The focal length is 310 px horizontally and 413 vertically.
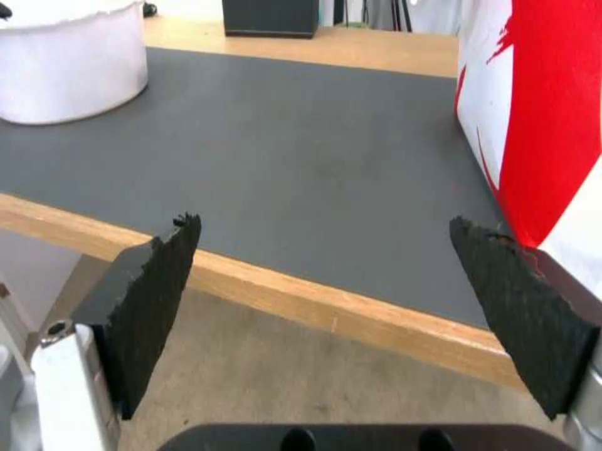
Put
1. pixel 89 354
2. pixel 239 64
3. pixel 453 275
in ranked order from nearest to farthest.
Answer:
pixel 89 354
pixel 453 275
pixel 239 64

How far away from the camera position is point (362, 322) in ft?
0.718

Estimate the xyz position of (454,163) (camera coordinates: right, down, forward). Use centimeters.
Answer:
(17.0, -5.1, 33.6)

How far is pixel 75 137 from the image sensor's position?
371 millimetres

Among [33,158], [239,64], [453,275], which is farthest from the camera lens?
[239,64]

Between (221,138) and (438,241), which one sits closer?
(438,241)

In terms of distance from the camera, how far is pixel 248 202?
28.8 centimetres

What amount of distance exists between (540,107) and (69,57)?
0.474 m

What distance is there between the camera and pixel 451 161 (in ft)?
1.109

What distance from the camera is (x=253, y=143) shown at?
0.354 metres

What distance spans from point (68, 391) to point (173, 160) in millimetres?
292

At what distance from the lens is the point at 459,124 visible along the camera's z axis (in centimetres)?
39.4

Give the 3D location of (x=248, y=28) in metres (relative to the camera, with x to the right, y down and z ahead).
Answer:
(-0.128, -0.355, 0.729)

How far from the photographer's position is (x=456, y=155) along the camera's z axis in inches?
13.68

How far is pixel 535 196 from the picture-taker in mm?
207

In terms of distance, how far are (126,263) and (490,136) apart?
0.286 metres

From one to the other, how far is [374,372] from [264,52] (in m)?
0.811

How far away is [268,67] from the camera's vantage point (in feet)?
1.698

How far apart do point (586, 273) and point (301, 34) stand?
65.3 cm

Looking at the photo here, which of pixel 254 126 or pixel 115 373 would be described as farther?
pixel 254 126

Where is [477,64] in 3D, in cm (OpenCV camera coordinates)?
(16.8, -11.5, 28.8)

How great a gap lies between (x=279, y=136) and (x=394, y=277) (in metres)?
0.195
